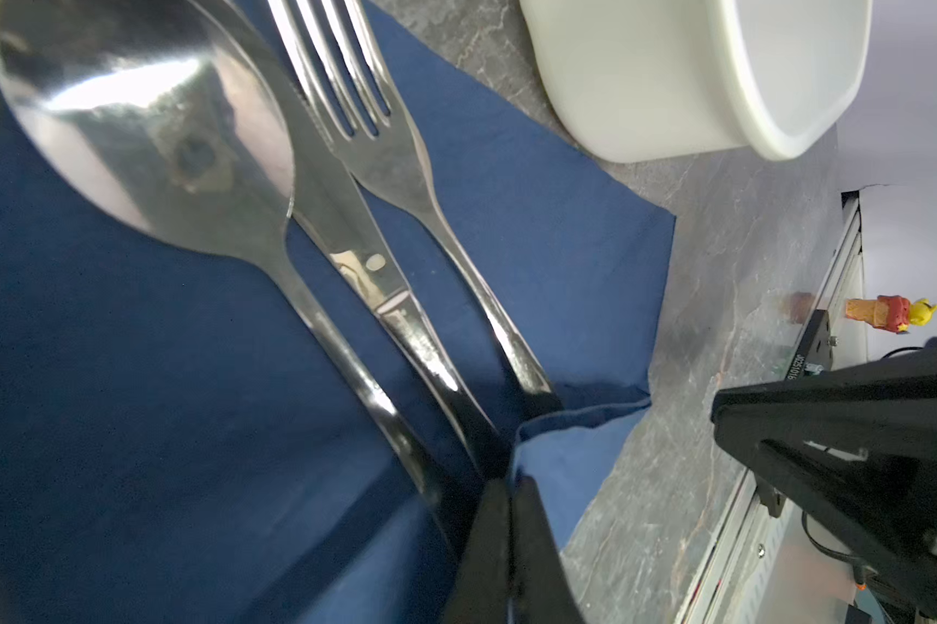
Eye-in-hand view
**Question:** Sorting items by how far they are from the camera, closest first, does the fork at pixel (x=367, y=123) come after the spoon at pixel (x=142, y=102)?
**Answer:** Yes

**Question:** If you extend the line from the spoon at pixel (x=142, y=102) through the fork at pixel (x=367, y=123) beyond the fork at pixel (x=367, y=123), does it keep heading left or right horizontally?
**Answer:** Right

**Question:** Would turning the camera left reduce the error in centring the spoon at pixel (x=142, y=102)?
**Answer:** Yes

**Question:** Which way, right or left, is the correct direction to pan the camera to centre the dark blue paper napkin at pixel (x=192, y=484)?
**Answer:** Left

